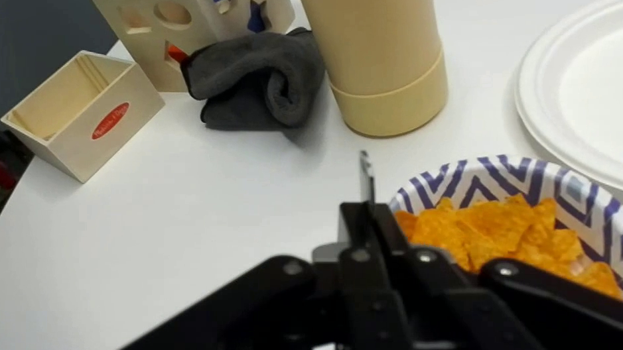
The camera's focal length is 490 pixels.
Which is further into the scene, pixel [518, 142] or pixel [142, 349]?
I think pixel [518, 142].
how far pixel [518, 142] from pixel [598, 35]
I'd say 122 millimeters.
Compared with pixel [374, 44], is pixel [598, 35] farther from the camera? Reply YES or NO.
YES
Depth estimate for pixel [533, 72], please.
The depth is 385 millimeters.
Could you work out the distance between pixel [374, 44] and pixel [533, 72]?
Best guess: 132 millimeters.
